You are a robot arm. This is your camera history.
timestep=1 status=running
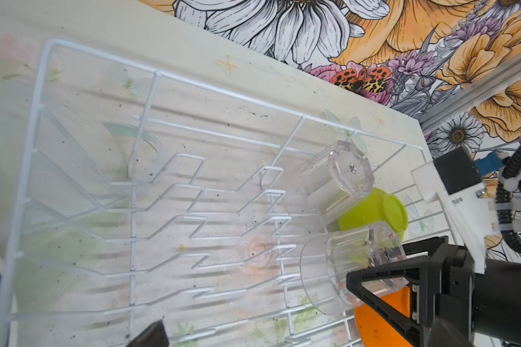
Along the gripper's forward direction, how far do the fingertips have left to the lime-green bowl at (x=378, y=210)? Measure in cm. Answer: 24.7 cm
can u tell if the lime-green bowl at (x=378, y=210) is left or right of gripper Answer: right
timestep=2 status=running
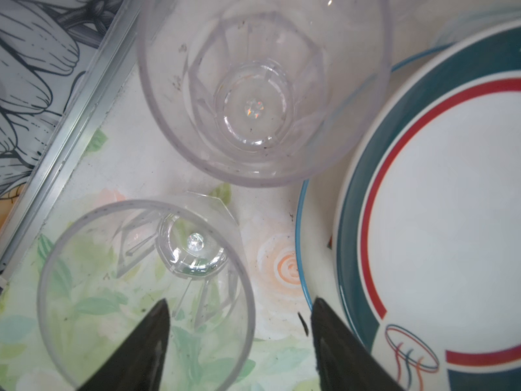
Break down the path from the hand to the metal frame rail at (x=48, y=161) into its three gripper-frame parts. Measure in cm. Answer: left: 18.8 cm, up: 1.2 cm and forward: 14.5 cm
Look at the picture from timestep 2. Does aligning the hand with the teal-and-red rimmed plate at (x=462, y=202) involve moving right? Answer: yes
